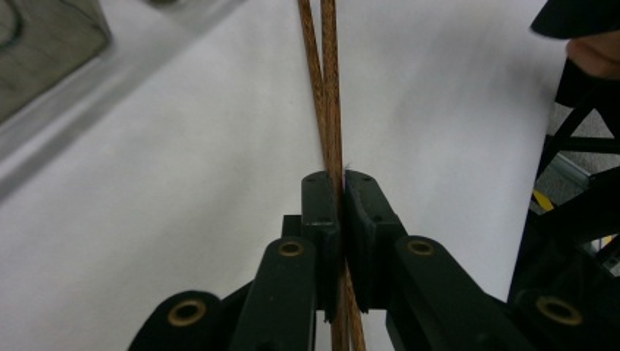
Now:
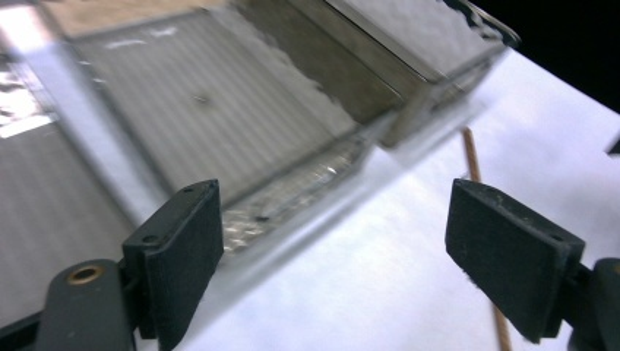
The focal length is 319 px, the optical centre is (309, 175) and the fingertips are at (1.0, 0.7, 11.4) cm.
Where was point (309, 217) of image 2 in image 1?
[11, 141]
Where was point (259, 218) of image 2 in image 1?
out of view
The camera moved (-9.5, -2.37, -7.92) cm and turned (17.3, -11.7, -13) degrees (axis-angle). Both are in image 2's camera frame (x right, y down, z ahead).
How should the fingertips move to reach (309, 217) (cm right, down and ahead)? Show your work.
In image 1: (11, 141)
Lens distortion: small
Without the rotation = (11, 141) rotated by (-17.3, 11.7, 13) degrees = (120, 186)
Disparity in x = 120 − 309 = -189 px
Pixels from centre = 120 − 309 = -189 px
Depth = (focal length × move right − pixels from centre × move ahead) / disparity = (319 × (-9.5) − (-189) × (-7.92)) / (-189) = (-3030.5 − 1496.88) / (-189) = -4527.38 / (-189) = 24.0 cm
Right of the camera = (x − centre x) × depth / focal length = (309 − 309) × 24.0 / 319 = 0.0 cm
Down from the camera = (y − centre y) × depth / focal length = (217 − 175) × 24.0 / 319 = 3.2 cm
From the fingertips = (right, down, depth) − fingertips = (0.0, 3.2, 24.0) − (1.0, 0.7, 11.4) = (-1.0, 2.5, 12.6) cm
Would the fingertips close on that exact spot? no
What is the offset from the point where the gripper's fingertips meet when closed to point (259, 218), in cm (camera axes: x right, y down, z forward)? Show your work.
In image 1: out of view, so can't triangulate
Depth by eye ≈ 18.2 cm
Right of the camera = (x − centre x) × depth / focal length = (259 − 309) × 18.2 / 319 = -2.9 cm
Down from the camera = (y − centre y) × depth / focal length = (218 − 175) × 18.2 / 319 = 2.5 cm
From the fingertips = (right, down, depth) − fingertips = (-2.9, 2.5, 18.2) − (1.0, 0.7, 11.4) = (-3.9, 1.8, 6.8) cm
Would the fingertips close on that exact spot? no
